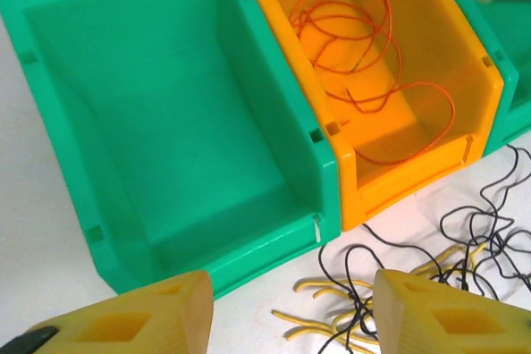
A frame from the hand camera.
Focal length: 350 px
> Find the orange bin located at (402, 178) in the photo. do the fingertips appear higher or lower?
lower
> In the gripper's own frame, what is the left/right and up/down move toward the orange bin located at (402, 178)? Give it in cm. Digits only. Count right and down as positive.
7.2, 3.7
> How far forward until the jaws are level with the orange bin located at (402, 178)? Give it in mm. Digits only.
128
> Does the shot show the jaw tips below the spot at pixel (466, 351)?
no
